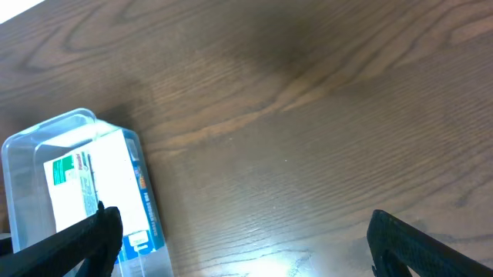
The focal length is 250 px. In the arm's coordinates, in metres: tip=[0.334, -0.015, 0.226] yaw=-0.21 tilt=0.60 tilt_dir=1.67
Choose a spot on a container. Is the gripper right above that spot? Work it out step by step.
Container: at (47, 141)
Where the gripper would land: (282, 189)
Offset right in the picture ≈ -0.294 m
Offset up in the picture ≈ 0.059 m
Picture right, in the arm's axes = (cos(yaw), sin(yaw)) = (cos(-0.21), sin(-0.21)) = (0.978, -0.208)
Picture up, in the arm's axes = (-sin(yaw), cos(yaw)) = (0.208, 0.978)
Move = offset right × picture right + offset up × picture up = -0.294 × (0.978, -0.208) + 0.059 × (0.208, 0.978) = (-0.275, 0.119) m
Target = tip + move = (0.334, -0.015) + (-0.275, 0.119) = (0.059, 0.104) m
Length of the move = √((-0.275)² + 0.119²) = 0.300 m
Lined up (within 0.02 m)? 0.300 ≥ 0.02, so no
